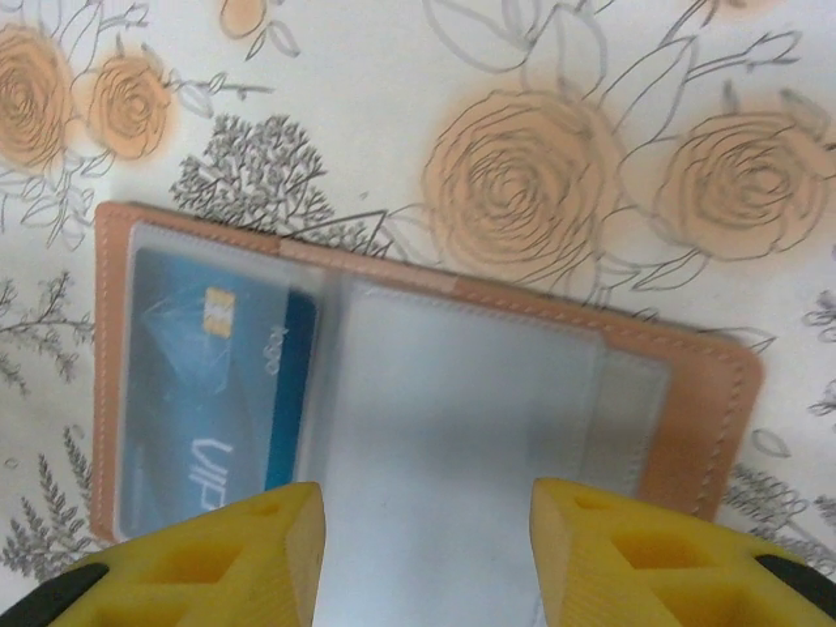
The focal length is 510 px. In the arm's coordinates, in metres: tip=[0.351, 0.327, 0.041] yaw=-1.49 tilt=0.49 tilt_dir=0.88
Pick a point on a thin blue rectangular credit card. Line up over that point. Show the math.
Thin blue rectangular credit card: pixel (218, 332)
Going straight down, the gripper lands at: (466, 456)
Gap right in the picture ≈ -0.059 m
Gap up in the picture ≈ 0.028 m
Picture right, in the arm's axes = (cos(yaw), sin(yaw)) = (cos(-1.49), sin(-1.49)) = (0.081, -0.997)
Picture up, in the arm's axes = (-sin(yaw), cos(yaw)) = (0.997, 0.081)
Move = gap right × picture right + gap up × picture up = -0.059 × (0.081, -0.997) + 0.028 × (0.997, 0.081) = (0.023, 0.061) m
Target = tip + move = (0.351, 0.327) + (0.023, 0.061) = (0.374, 0.388) m
Distance to move = √(0.023² + 0.061²) = 0.065 m
Lined up already (within 0.02 m)? 0.065 ≥ 0.02, so no
